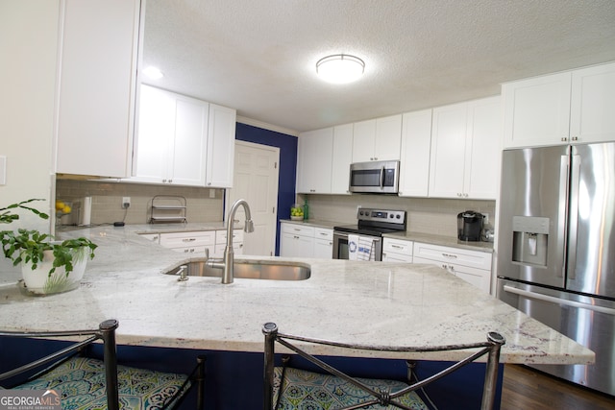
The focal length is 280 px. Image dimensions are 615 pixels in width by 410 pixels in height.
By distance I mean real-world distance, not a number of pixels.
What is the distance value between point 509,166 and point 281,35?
2197mm

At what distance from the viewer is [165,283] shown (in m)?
1.13

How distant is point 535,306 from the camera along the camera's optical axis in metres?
2.28

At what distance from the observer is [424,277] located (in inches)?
54.4

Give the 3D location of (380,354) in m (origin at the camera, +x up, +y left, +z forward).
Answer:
(-0.36, -0.18, 0.69)

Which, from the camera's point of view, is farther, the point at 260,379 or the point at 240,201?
the point at 240,201

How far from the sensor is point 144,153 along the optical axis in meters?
3.00

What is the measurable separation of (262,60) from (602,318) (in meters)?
3.22

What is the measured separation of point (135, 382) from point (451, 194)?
3182 millimetres

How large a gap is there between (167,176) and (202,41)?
1.59 meters

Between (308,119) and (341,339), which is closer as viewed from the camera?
(341,339)

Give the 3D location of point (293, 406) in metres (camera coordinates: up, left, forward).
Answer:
(-0.59, 0.04, 0.82)

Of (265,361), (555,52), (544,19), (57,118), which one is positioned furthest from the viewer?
(555,52)

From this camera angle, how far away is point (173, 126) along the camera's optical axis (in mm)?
3188

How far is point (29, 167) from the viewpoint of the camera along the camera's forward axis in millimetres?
1196

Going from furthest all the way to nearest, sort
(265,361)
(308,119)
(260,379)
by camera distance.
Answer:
(308,119)
(260,379)
(265,361)

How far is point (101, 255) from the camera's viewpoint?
155 centimetres

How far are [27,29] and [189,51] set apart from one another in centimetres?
126

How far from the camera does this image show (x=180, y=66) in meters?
2.55

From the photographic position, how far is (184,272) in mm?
1245

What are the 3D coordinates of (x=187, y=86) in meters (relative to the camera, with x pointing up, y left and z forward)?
(1.26, 1.28, 3.01)

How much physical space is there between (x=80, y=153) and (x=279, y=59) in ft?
5.32

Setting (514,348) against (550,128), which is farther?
(550,128)
